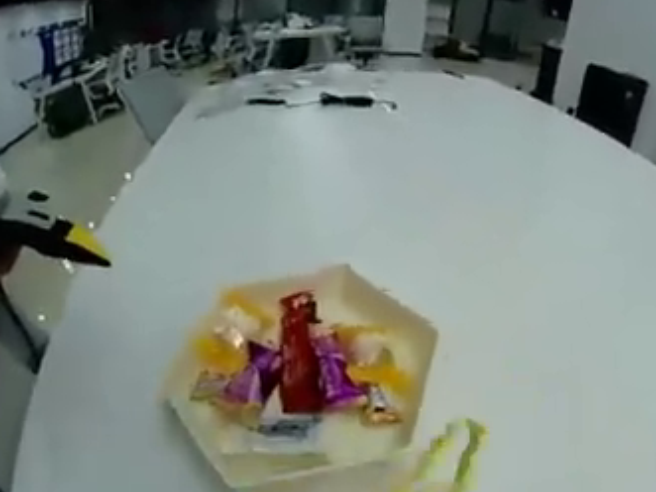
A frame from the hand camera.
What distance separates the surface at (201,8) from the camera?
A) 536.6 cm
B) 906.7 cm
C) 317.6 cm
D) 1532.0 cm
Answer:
A) 536.6 cm
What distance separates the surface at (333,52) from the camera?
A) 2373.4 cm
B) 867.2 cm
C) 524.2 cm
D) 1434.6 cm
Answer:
C) 524.2 cm
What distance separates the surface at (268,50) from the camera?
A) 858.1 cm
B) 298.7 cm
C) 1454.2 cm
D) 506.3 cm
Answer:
D) 506.3 cm
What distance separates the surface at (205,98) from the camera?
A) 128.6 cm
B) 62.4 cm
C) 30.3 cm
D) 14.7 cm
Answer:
A) 128.6 cm
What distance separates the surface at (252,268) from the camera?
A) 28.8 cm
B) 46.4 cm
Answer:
B) 46.4 cm
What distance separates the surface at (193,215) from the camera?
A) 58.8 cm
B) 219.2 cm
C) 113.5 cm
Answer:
A) 58.8 cm
